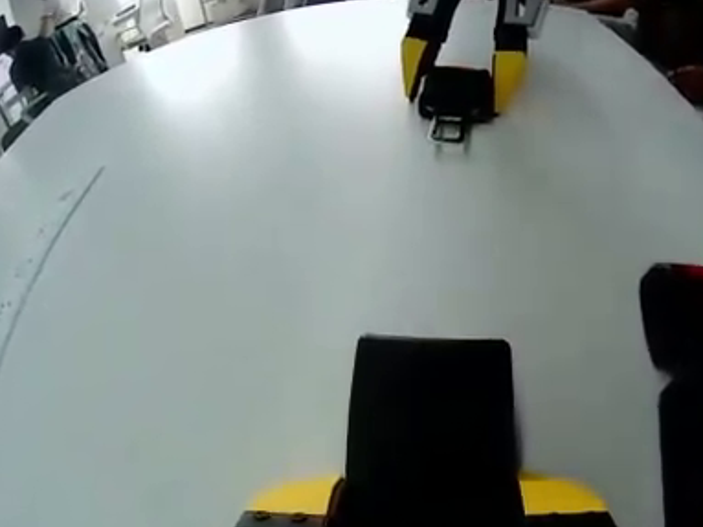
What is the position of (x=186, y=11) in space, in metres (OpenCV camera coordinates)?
(-1.955, -2.749, 3.380)

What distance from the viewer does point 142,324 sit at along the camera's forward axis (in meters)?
0.185

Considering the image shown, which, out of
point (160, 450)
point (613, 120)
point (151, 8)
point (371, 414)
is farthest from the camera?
point (151, 8)

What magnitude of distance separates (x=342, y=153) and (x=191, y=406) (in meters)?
0.171

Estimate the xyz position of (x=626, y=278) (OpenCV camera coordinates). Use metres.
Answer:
(0.129, 0.005, 0.150)

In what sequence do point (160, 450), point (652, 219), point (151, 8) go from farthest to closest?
1. point (151, 8)
2. point (652, 219)
3. point (160, 450)

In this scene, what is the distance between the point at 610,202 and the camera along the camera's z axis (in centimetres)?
18.2

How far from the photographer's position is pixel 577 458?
0.109m

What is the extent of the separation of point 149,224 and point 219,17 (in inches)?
174.17

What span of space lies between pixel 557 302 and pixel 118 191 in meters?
0.320

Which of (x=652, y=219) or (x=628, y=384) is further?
(x=652, y=219)

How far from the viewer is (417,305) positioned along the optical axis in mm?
163

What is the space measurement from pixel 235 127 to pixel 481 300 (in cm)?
24.1

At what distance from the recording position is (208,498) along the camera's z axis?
0.412 ft

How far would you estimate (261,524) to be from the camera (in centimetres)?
7.6

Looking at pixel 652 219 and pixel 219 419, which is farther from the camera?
pixel 652 219

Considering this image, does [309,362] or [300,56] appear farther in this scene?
[300,56]

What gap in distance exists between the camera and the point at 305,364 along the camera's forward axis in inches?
6.12

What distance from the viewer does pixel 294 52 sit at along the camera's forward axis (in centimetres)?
39.7

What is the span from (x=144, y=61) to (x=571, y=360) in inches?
30.95

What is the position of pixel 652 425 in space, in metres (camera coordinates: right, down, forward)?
(0.114, 0.062, 0.108)

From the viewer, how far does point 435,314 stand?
0.521 ft

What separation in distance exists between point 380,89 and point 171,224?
19.1 centimetres
